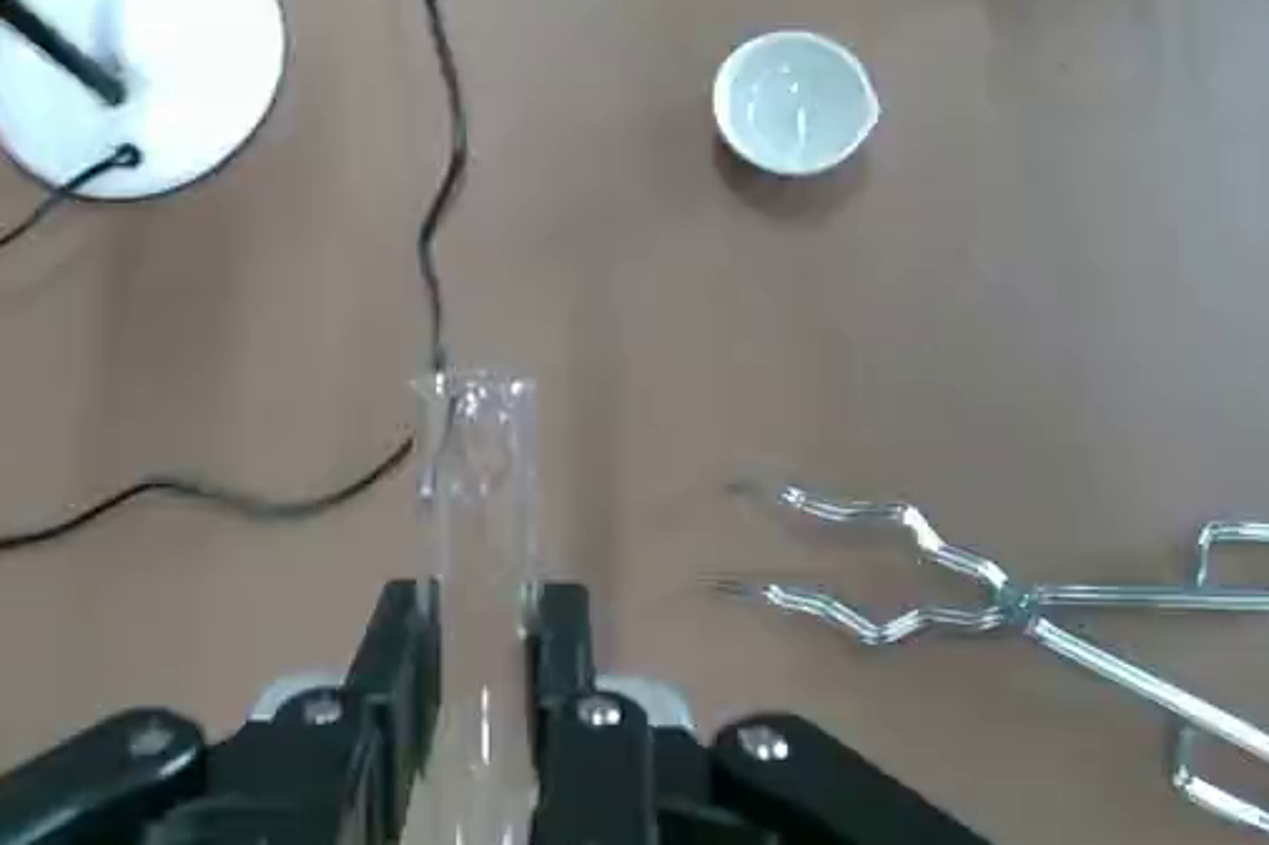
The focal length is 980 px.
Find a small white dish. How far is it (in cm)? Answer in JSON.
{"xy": [796, 101], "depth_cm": 41.5}
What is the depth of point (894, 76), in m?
0.440
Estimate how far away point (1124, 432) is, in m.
0.395
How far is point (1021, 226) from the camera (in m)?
0.419
